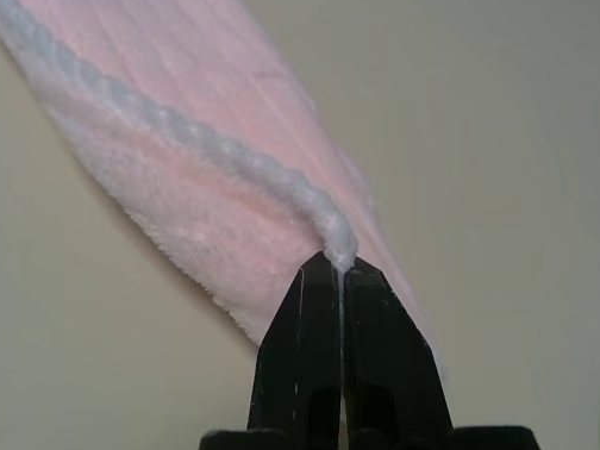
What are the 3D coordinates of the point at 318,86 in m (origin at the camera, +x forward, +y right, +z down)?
(0.230, 0.009, -0.068)

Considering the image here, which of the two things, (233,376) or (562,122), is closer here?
(233,376)

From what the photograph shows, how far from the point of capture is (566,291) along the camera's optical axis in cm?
20.9

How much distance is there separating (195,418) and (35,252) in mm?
69

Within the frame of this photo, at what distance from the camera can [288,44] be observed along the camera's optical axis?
0.792ft

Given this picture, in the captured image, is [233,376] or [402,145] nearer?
[233,376]

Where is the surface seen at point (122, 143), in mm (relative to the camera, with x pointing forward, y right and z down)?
(139, -54, -25)

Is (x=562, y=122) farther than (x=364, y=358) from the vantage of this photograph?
Yes

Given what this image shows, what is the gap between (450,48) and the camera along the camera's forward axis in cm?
29.9

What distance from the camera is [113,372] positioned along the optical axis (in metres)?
0.127

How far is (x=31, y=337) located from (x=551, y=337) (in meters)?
0.188

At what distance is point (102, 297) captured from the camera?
0.137m

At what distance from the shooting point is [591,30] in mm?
397

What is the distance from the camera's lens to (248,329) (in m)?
0.137

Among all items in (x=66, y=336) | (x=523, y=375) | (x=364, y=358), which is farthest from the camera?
(x=523, y=375)

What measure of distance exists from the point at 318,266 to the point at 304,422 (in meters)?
0.046

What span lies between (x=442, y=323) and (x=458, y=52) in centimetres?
19.7

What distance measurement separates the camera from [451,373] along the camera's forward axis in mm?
164

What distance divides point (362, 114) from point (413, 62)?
0.231 feet

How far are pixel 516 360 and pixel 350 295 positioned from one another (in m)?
0.112

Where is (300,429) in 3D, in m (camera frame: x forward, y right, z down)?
(0.071, 0.000, 0.031)

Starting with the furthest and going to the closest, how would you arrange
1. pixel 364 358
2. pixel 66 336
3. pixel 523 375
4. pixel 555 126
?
pixel 555 126 > pixel 523 375 > pixel 66 336 > pixel 364 358

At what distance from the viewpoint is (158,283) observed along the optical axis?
14.6 centimetres
